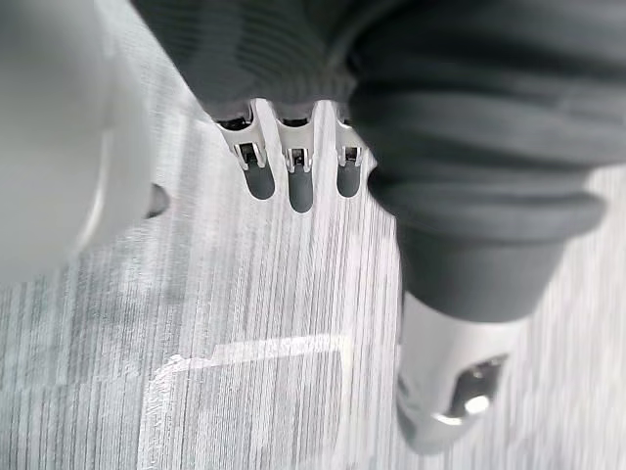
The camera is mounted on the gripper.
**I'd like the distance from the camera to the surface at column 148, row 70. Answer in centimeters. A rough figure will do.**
51 centimeters

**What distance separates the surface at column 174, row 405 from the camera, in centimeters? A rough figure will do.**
55 centimeters

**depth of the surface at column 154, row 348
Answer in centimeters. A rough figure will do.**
53 centimeters

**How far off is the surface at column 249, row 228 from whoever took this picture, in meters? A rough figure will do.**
0.62 meters

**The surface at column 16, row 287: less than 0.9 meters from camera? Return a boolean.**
True

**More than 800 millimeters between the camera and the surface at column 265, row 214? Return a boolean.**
False

